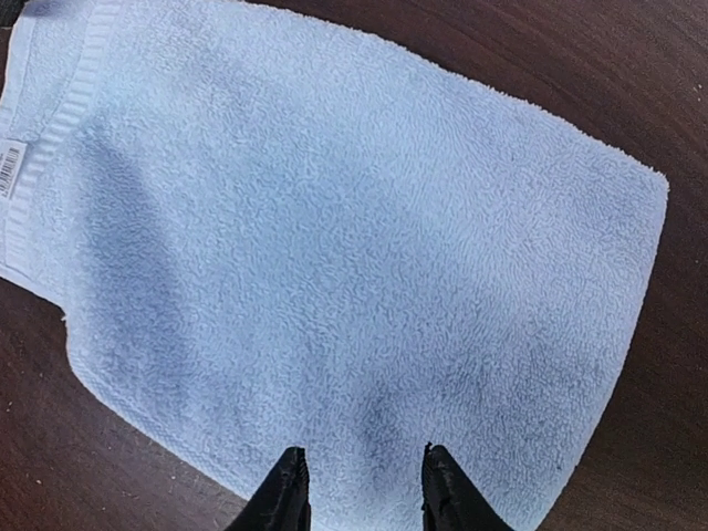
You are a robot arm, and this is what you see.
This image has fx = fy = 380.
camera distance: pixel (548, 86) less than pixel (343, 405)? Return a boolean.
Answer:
false
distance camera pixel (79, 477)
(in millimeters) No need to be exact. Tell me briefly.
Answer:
About 125 mm from the camera.
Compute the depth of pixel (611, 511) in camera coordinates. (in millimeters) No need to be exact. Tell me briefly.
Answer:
It's roughly 116 mm from the lens.
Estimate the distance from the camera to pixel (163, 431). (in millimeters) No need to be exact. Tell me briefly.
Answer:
Around 111 mm.
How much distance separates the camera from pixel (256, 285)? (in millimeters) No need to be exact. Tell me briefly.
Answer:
122 mm, roughly.
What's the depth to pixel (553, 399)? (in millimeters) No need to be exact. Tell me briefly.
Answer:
107 mm from the camera.
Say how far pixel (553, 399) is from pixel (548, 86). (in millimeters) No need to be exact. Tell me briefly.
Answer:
~136 mm
